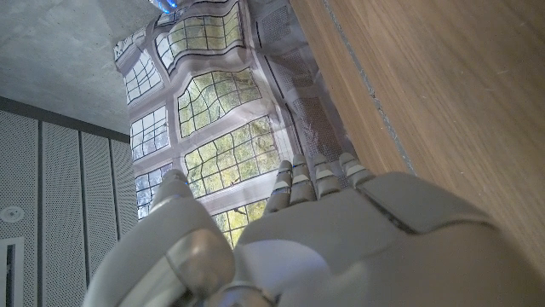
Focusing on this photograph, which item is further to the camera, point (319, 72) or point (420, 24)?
point (319, 72)

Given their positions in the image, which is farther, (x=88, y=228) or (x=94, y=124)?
(x=94, y=124)

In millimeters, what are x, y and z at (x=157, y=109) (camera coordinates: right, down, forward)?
(-462, -187, 787)

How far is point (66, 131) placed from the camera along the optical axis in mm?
1278

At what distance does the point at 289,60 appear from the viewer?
66.3 cm

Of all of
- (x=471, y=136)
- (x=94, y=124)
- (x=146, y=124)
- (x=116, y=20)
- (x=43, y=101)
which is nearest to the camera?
(x=471, y=136)

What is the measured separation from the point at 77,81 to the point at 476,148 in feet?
5.387

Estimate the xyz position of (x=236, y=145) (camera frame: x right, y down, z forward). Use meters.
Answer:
(-0.103, -0.039, 0.609)

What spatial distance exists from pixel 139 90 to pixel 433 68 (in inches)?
40.66

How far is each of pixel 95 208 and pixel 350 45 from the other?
167.1 cm

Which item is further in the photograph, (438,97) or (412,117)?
(412,117)

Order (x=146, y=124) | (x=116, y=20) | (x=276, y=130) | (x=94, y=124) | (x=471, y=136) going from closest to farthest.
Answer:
(x=471, y=136) → (x=276, y=130) → (x=146, y=124) → (x=116, y=20) → (x=94, y=124)

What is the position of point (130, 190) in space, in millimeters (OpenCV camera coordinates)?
(-1109, 236, 1526)

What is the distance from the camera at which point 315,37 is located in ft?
1.790

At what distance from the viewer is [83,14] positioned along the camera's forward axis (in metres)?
0.831

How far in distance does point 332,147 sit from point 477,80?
16.24 inches

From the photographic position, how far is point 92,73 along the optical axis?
3.555ft

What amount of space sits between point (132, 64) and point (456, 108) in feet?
3.732

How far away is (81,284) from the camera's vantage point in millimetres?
1058

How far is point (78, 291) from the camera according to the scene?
3.413 feet

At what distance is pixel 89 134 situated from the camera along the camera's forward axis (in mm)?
1407

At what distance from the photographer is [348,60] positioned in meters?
0.375

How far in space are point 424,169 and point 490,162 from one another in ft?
0.326
